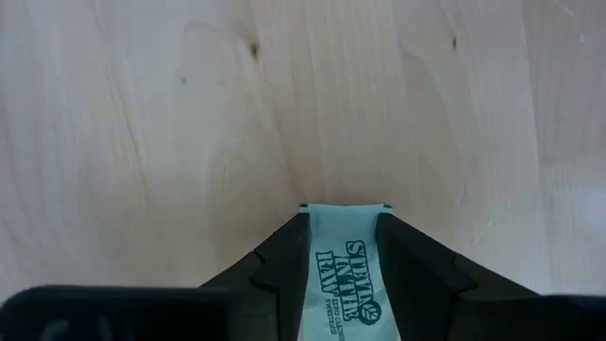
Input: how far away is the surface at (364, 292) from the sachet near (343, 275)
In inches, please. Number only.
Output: 0.4
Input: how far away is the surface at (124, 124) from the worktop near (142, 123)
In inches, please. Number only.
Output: 0.2
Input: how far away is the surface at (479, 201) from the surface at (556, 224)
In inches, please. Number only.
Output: 1.3
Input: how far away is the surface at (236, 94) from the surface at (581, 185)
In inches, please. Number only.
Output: 5.1
